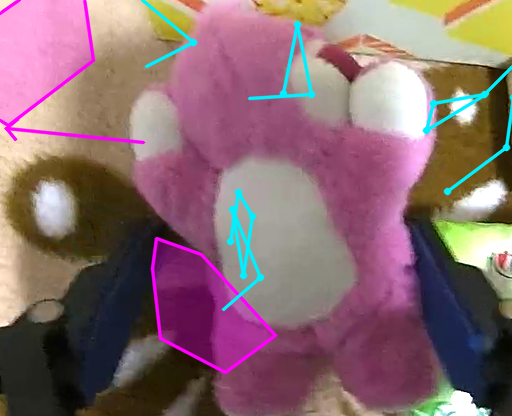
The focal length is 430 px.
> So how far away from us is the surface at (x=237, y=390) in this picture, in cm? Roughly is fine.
11cm
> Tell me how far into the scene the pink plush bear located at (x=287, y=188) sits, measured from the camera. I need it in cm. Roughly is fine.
10cm
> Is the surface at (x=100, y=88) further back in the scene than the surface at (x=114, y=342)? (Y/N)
Y
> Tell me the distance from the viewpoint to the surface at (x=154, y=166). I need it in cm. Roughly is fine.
11cm
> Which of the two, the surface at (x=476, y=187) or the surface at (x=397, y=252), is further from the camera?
the surface at (x=476, y=187)
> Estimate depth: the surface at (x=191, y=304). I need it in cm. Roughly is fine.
13cm
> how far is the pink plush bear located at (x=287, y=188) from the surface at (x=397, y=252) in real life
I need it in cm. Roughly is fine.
3cm
